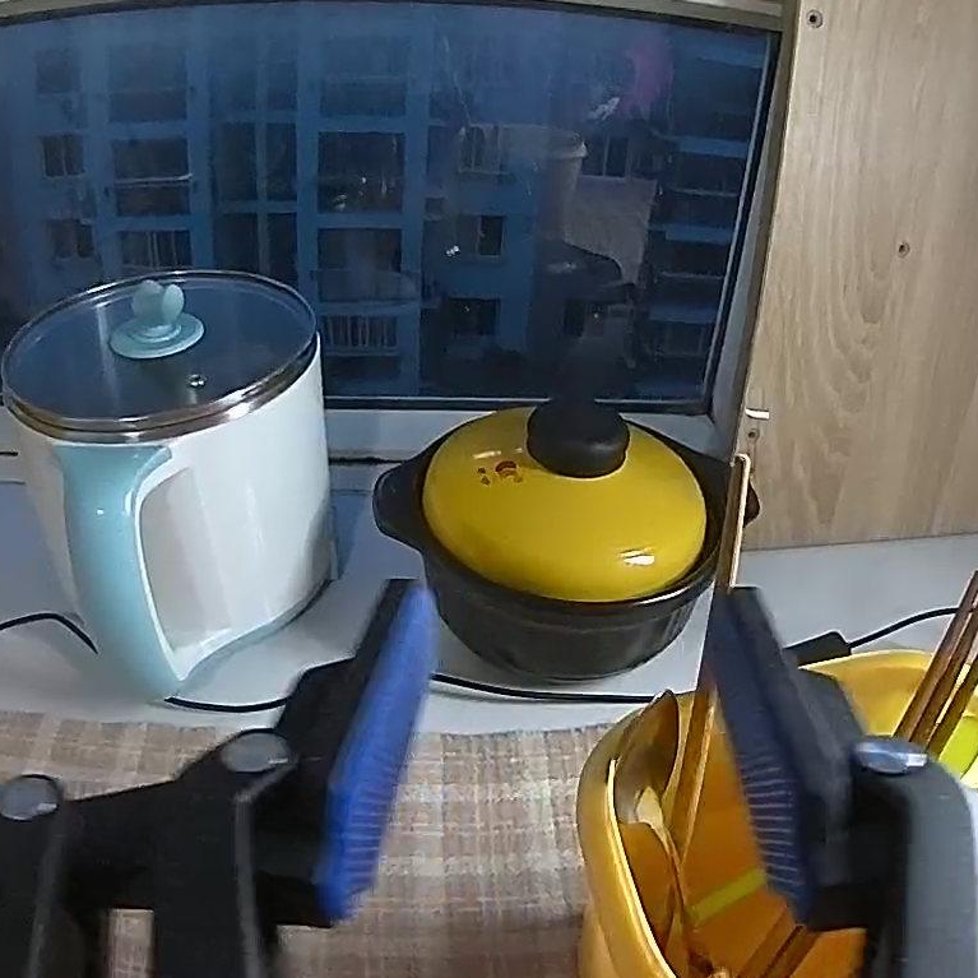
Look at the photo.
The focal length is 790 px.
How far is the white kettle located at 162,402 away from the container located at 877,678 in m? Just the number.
0.297
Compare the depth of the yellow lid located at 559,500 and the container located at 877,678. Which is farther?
yellow lid
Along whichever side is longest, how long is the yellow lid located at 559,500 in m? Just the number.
0.142
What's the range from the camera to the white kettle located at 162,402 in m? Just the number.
0.304
